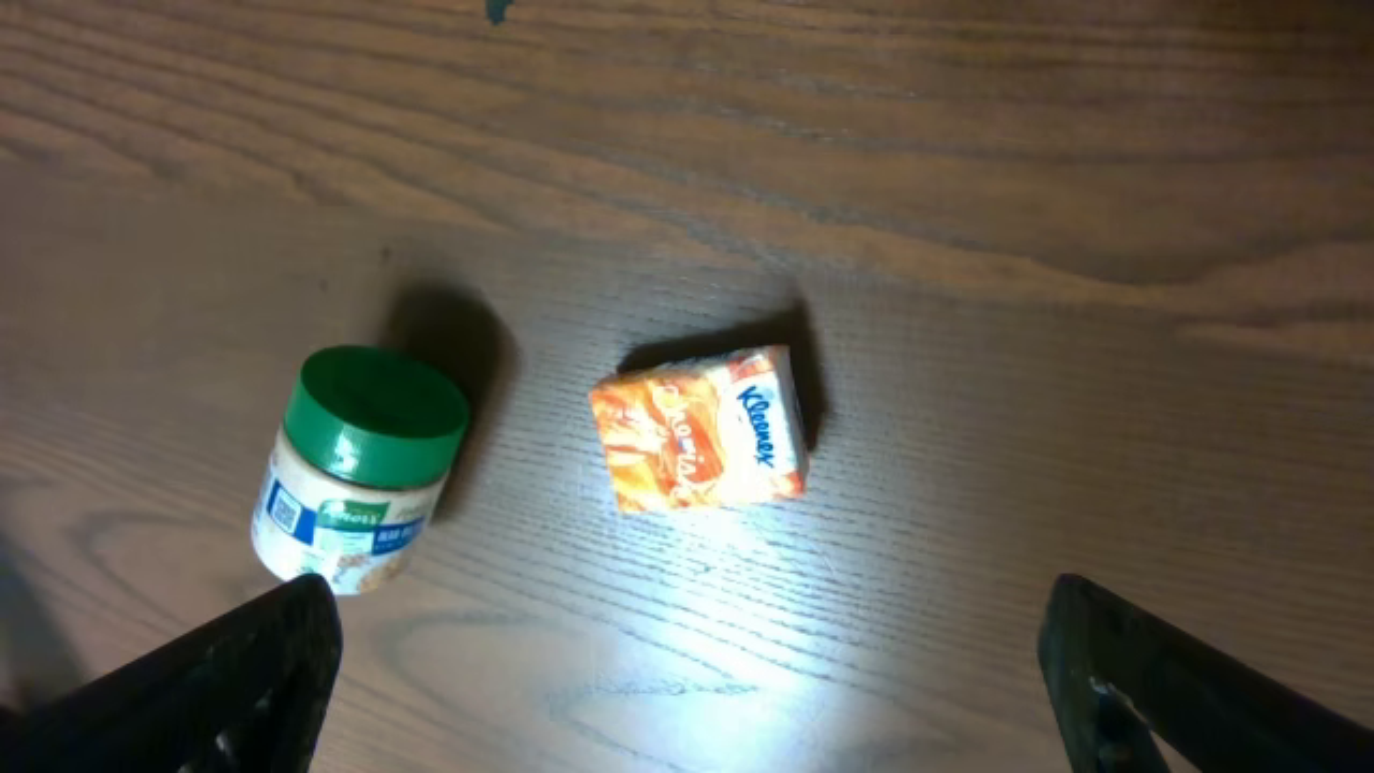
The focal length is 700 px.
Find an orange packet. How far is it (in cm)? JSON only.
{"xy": [698, 419], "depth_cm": 24.6}
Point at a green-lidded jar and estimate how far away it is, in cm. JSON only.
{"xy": [374, 426], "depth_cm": 25.5}
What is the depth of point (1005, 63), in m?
0.219
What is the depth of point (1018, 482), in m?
0.251
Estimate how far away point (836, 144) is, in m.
0.239
